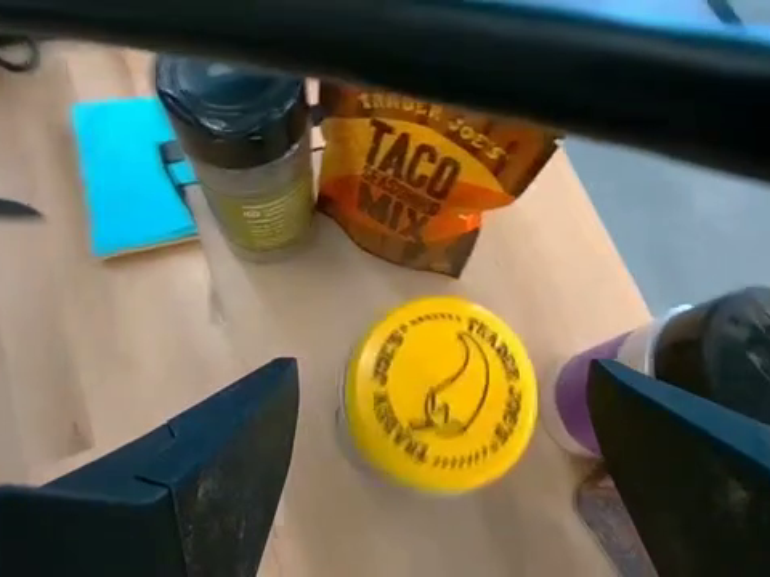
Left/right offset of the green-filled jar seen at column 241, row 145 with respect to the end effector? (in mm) Approximately 56 millimetres left.
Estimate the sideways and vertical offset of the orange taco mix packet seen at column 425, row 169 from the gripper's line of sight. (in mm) It needs 0 millimetres left and 32 millimetres up.
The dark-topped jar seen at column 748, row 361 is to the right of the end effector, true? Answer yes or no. Yes.
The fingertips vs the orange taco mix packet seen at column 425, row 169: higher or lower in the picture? The fingertips are lower in the picture.
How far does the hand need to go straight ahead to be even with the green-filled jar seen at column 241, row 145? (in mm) Around 62 millimetres forward.
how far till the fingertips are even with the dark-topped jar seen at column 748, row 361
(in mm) It's 24 millimetres.
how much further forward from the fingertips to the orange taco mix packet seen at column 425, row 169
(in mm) About 82 millimetres.
